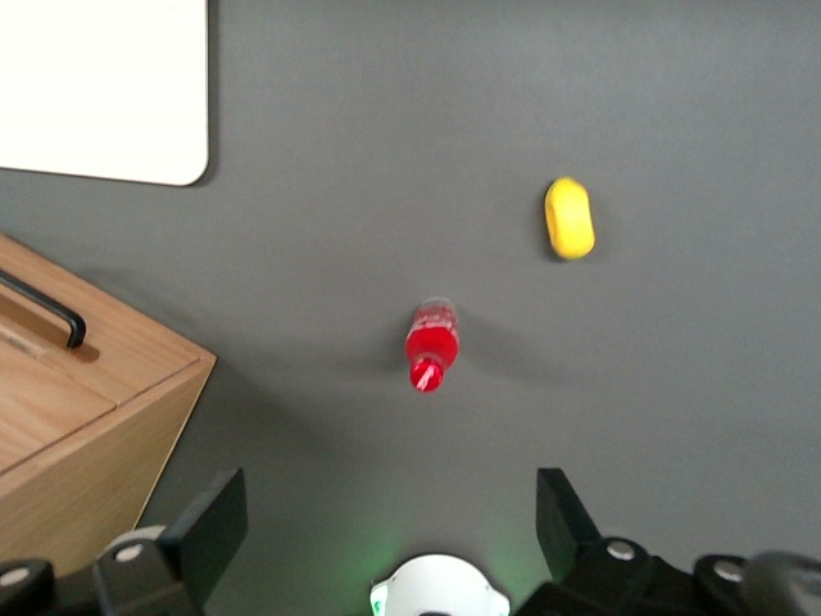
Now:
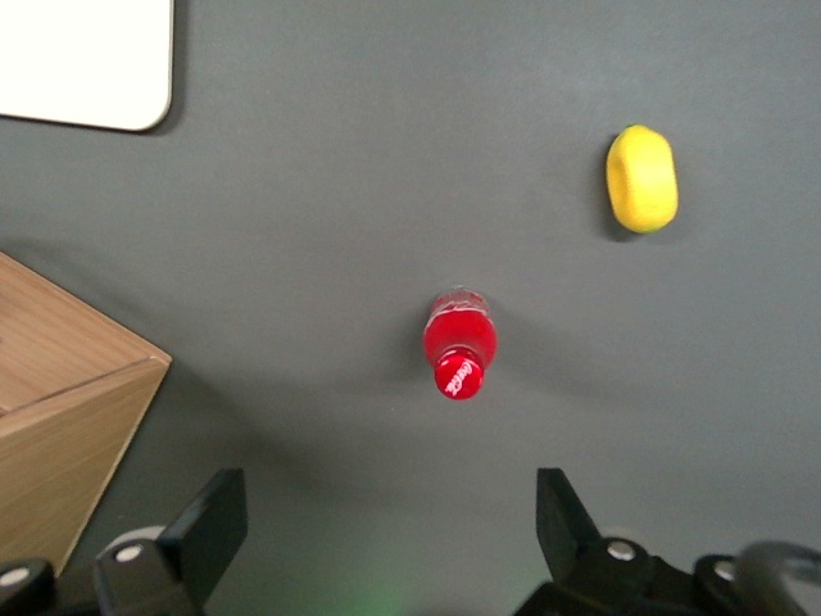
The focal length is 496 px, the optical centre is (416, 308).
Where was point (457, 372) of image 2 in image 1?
[424, 374]
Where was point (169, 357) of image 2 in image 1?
[214, 356]
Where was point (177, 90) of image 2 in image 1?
[213, 155]
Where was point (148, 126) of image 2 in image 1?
[191, 182]
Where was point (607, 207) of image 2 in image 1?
[546, 236]
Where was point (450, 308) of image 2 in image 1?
[424, 324]
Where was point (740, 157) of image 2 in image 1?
[647, 197]
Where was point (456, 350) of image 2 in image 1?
[424, 359]
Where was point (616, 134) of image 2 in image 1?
[551, 181]
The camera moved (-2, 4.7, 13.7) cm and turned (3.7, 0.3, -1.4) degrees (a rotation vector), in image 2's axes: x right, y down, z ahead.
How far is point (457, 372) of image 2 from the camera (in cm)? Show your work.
Same point in image 1: (424, 374)
Lens distortion: small
With the camera's turn undone = (424, 374) rotated by (-3.7, -0.3, 1.4) degrees = (419, 407)
Parallax in x = 419 − 457 = -38 px
Pixels from centre = 419 − 416 = 3 px
Depth = (focal length × move right − pixels from centre × move ahead) ÷ parallax = (496 × (-2) − 3 × 13.7) ÷ (-38) = (-992 − 41.1) ÷ (-38) = -1033.1 ÷ (-38) = 27.2 cm
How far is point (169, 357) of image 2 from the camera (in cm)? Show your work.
Same point in image 1: (214, 356)
Lens distortion: small
With the camera's turn undone = (214, 356) rotated by (-3.7, -0.3, 1.4) degrees = (208, 384)
Parallax in x = 208 − 169 = 39 px
Pixels from centre = 208 − 416 = -208 px
Depth = (focal length × move right − pixels from centre × move ahead) ÷ parallax = (496 × (-2) − (-208) × 13.7) ÷ 39 = (-992 − (-2849.6)) ÷ 39 = 1857.6 ÷ 39 = 47.6 cm
